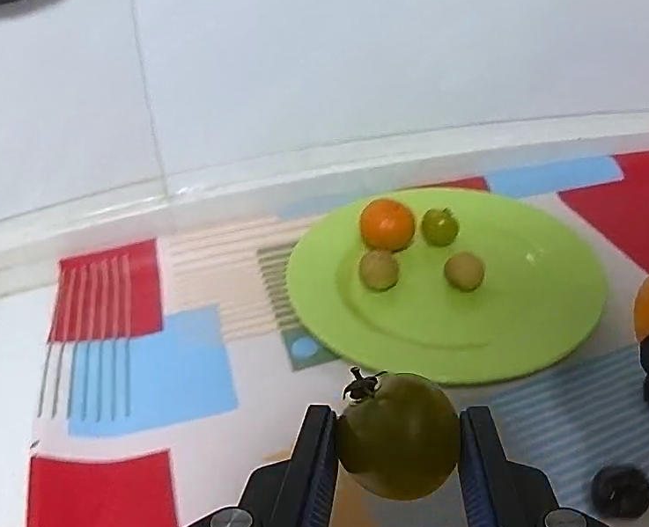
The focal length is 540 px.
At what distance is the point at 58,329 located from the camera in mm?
349

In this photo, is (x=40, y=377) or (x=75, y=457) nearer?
(x=75, y=457)

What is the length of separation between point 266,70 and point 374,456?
0.35 metres

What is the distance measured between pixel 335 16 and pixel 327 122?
8.8 cm

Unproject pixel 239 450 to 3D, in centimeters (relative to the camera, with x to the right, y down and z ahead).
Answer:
(-4.6, 9.7, 27.2)

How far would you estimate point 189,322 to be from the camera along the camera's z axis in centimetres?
36.2

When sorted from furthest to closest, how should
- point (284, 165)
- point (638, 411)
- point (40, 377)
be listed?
point (284, 165)
point (40, 377)
point (638, 411)

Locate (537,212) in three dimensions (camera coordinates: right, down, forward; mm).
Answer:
(168, -42, 405)

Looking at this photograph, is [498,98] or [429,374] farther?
[498,98]

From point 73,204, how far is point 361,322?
25.6 centimetres

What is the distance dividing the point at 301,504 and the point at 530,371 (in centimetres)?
22.7

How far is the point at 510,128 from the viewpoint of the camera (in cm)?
47.1

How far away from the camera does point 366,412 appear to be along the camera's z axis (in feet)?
0.35

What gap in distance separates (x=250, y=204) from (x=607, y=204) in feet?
1.04

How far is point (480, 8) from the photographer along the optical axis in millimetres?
402

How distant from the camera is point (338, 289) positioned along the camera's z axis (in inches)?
14.15

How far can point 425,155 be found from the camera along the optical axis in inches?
17.97

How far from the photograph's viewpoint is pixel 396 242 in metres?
0.39

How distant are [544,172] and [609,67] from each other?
0.14 m

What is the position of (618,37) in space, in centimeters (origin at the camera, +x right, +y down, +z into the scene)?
(28.2, -22.9, 44.3)

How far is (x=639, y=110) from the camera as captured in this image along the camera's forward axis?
498 millimetres

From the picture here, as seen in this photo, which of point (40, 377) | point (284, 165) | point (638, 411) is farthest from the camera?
point (284, 165)
